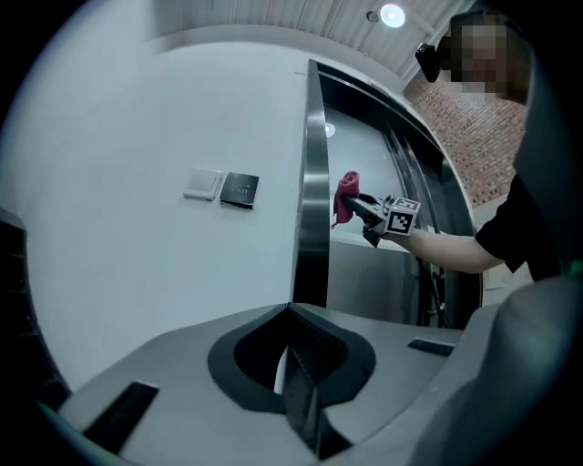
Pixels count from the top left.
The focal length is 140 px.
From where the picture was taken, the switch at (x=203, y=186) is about 30.1 centimetres away.
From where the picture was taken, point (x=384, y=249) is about 61.2 centimetres away.
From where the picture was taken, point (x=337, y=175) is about 67.2 centimetres away.
